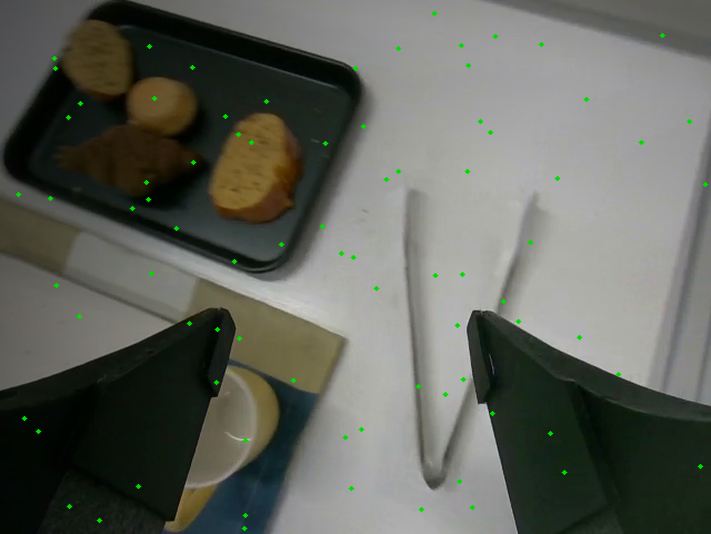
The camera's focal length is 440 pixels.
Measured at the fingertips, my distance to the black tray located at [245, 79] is 422 mm.
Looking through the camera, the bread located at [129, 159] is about 409 mm away.
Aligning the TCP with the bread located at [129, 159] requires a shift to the left.
